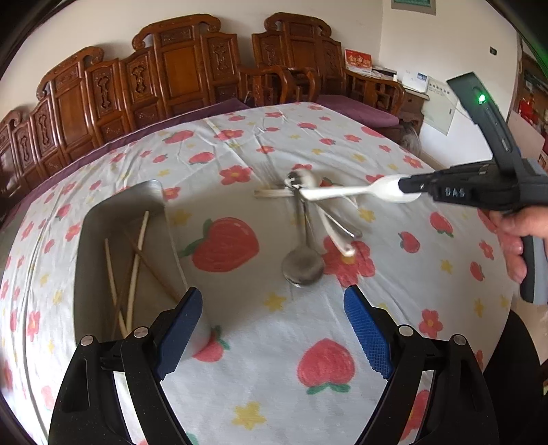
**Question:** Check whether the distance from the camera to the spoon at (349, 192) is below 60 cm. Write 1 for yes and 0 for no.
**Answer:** 1

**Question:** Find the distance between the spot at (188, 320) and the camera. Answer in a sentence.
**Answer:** Its depth is about 9.2 cm.

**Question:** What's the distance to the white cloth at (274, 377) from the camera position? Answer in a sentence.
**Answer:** I'd estimate 14.3 cm.

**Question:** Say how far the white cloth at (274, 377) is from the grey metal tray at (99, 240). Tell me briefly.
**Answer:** Estimated: 27.1 cm.

